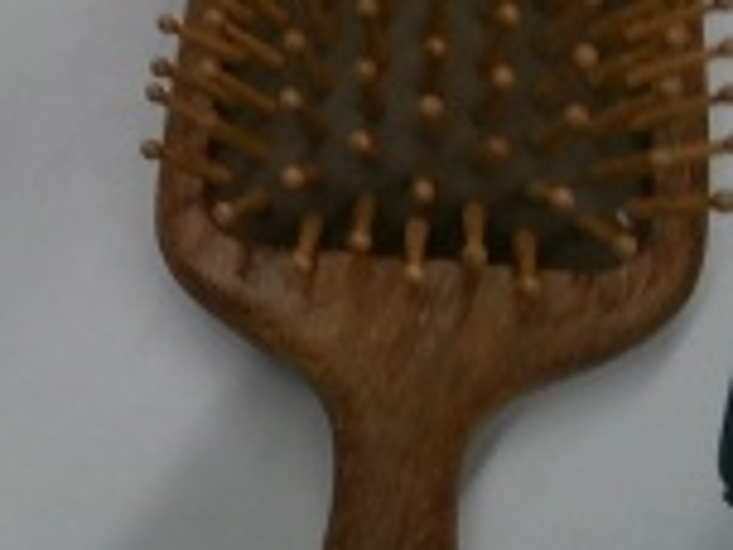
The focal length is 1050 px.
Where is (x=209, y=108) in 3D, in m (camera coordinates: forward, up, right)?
(0.162, 0.026, -0.025)

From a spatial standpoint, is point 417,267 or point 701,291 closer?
point 417,267

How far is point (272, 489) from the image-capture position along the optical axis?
6.45 inches

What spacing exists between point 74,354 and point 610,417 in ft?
0.276

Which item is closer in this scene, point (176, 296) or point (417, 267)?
point (417, 267)

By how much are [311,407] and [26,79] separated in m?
0.082

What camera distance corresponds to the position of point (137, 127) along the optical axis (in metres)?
0.186

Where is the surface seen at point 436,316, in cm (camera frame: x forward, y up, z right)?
(15.8, -0.6, 0.9)

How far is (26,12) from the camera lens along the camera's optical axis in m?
0.195

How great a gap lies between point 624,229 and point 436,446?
0.042 meters

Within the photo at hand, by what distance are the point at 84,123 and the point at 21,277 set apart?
0.032 metres

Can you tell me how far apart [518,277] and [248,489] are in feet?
0.170

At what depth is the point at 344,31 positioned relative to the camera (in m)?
0.168

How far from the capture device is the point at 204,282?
16.0cm

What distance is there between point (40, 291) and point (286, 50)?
0.192ft

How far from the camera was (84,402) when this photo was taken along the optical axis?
0.549 ft

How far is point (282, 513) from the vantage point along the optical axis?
6.40 inches

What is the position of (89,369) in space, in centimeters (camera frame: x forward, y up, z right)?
(17.0, -1.6, -4.6)

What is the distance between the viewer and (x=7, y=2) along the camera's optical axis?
19.5cm

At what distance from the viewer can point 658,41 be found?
0.172m
